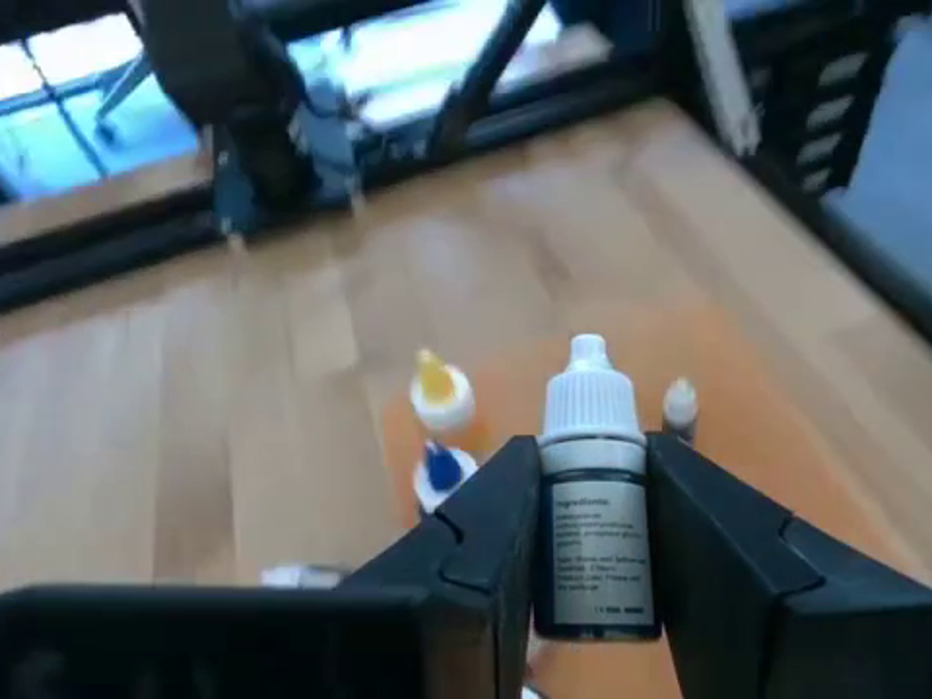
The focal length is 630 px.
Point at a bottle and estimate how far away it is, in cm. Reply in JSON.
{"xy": [595, 581], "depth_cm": 9.0}
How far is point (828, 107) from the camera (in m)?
0.644
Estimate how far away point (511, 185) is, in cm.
53.4
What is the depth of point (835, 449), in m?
0.346
